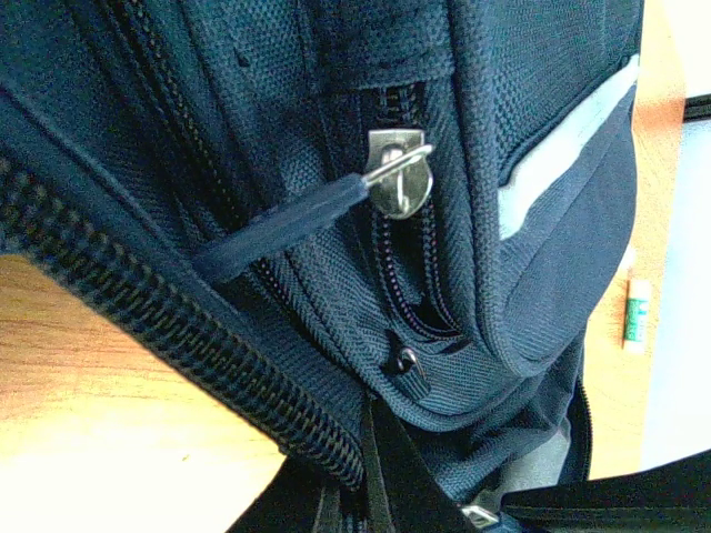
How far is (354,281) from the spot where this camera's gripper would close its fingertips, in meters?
0.03

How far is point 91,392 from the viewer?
0.12 metres

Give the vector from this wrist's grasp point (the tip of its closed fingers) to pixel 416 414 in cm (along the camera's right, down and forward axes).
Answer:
(1.6, 0.4, 1.8)

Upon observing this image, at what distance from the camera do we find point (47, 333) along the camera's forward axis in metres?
0.12

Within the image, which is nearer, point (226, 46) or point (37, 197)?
point (37, 197)

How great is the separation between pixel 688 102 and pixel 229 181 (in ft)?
2.87

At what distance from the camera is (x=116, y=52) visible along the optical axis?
87mm

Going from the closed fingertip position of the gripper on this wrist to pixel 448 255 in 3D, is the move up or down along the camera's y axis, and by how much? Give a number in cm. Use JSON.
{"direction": "up", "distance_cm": 3.7}

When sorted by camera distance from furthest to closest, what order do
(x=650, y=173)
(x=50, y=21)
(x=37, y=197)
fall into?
(x=650, y=173) → (x=50, y=21) → (x=37, y=197)

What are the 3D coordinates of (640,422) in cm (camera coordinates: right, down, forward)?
(37.8, 20.1, 56.1)

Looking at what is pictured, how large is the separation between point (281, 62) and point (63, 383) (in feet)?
0.34

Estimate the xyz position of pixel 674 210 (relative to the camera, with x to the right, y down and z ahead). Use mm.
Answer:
(532, -96, 706)

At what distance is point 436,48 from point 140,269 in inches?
2.42

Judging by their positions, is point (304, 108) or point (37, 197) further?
point (304, 108)

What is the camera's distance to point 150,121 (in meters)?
0.09

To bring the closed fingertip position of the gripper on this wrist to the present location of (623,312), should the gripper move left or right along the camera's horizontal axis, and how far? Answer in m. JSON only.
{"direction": "right", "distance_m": 0.307}

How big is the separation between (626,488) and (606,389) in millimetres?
417

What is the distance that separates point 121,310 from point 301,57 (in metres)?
0.06

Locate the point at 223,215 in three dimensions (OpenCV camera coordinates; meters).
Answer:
(-0.029, -0.012, 0.098)

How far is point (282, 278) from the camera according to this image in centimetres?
9.6

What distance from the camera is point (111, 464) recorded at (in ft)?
0.41

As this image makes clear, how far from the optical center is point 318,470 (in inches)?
2.54

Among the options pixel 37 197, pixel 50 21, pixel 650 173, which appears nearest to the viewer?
pixel 37 197

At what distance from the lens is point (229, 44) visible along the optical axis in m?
0.09

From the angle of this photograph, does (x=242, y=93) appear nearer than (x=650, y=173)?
Yes

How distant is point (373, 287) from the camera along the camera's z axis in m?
0.10

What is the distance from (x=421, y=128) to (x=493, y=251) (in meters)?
0.03
